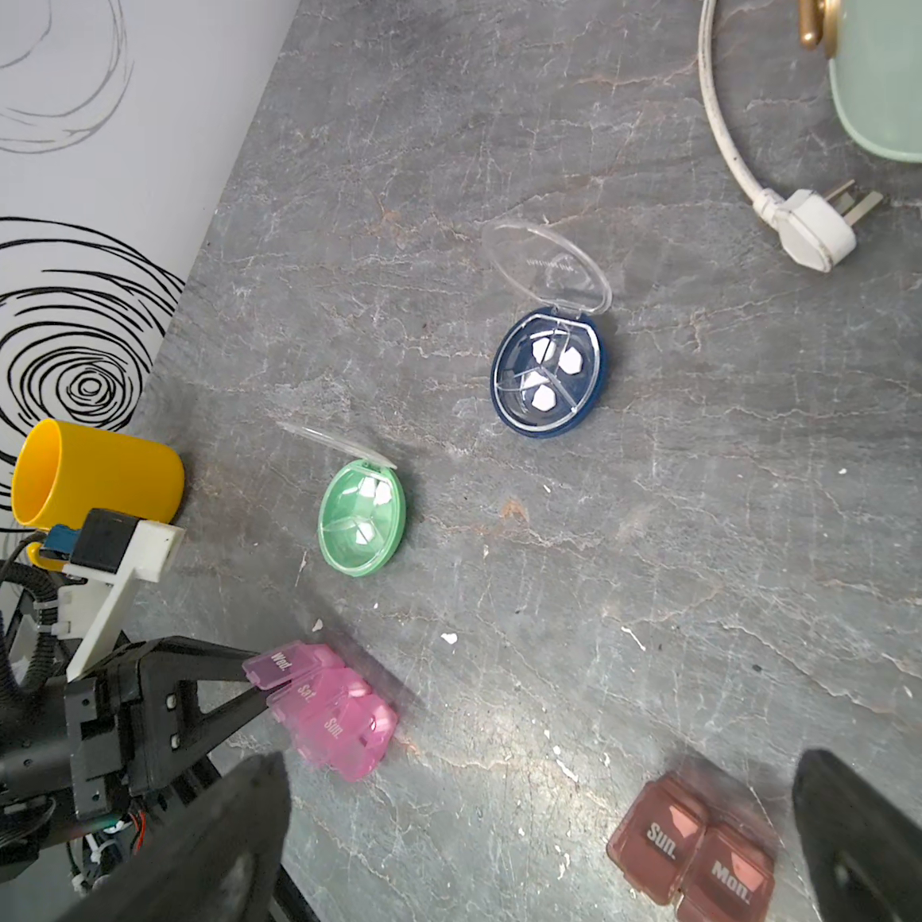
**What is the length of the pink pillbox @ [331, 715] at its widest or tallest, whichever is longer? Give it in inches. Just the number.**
3.7

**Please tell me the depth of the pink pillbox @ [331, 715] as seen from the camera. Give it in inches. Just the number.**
13.1

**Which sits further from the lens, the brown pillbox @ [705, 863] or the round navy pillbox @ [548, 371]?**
round navy pillbox

